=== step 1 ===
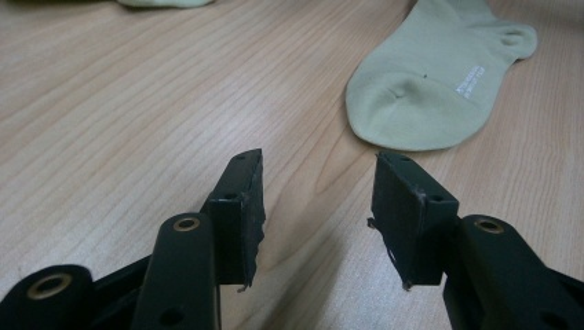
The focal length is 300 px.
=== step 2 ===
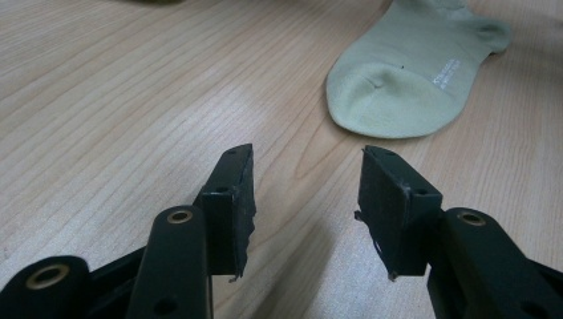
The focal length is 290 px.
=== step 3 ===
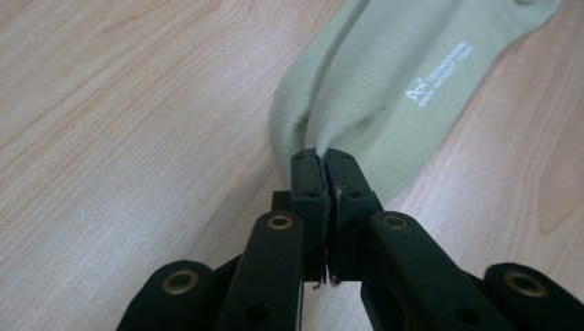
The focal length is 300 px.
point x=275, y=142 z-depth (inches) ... 5
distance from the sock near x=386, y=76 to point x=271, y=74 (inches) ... 2
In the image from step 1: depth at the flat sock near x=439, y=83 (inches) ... 6
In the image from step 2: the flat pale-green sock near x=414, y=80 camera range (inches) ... 6
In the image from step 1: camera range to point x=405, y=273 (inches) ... 3
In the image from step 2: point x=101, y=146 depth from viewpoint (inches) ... 5
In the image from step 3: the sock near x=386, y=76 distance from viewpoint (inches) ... 5
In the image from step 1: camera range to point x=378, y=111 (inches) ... 6
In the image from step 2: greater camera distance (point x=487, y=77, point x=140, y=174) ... point x=487, y=77
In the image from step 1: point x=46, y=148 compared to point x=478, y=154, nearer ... point x=46, y=148
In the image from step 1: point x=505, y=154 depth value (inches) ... 6
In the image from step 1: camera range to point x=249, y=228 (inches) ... 3
